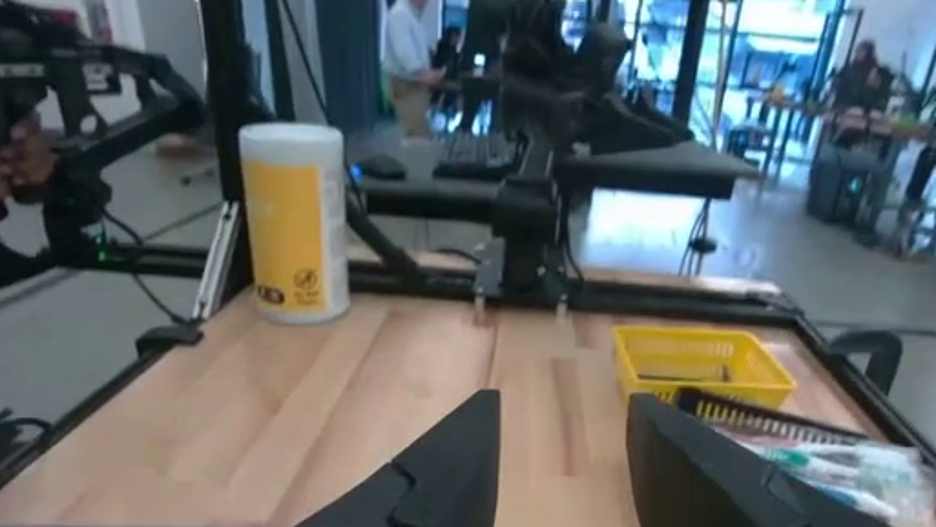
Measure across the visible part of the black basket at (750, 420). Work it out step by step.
Actual size ~ 13.0 cm
Edge pixels: (674, 399), (839, 444)
Size in the image = sqrt((839 - 674)**2 + (444 - 399)**2) = 171 px
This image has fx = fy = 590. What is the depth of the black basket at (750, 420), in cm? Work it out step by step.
Depth = focal length * actual size / size in the image = 590 * 13.0 / 171 = 44.9 cm
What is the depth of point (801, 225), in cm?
476.5
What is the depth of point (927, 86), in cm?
450.5
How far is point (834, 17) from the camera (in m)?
4.707
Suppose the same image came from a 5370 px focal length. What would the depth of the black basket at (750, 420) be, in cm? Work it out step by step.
Depth = focal length * actual size / size in the image = 5370 * 13.0 / 171 = 408.2 cm
